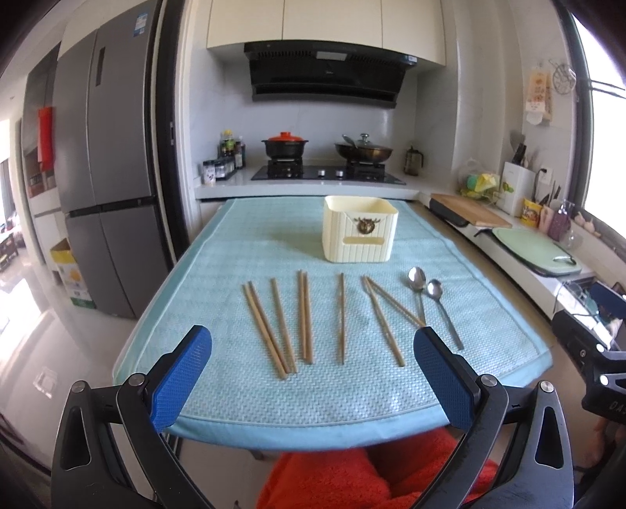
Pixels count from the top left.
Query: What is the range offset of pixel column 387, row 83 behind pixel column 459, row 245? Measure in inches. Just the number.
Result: 16.5
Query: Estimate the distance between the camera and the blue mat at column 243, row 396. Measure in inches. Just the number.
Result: 10.4
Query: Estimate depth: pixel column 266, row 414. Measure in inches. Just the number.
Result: 9.7
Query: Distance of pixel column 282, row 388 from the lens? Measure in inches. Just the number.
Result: 11.0
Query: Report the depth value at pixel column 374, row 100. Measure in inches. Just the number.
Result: 47.5
